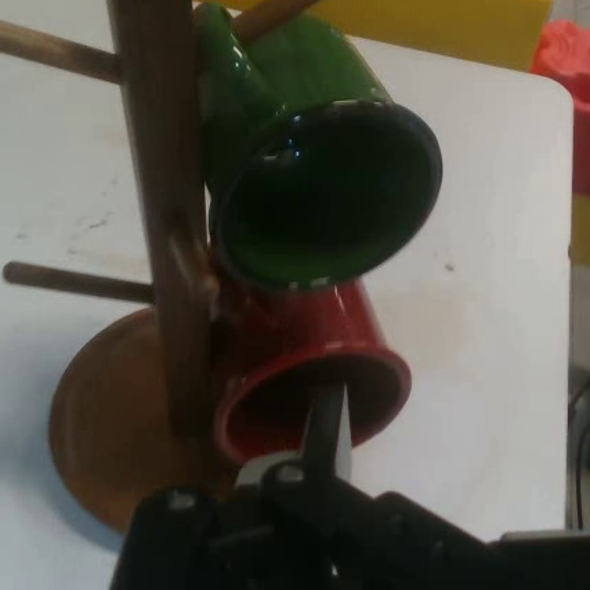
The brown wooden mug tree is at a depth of 0.454 m.
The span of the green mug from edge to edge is 0.080 m.
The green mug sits 0.354 m from the camera.
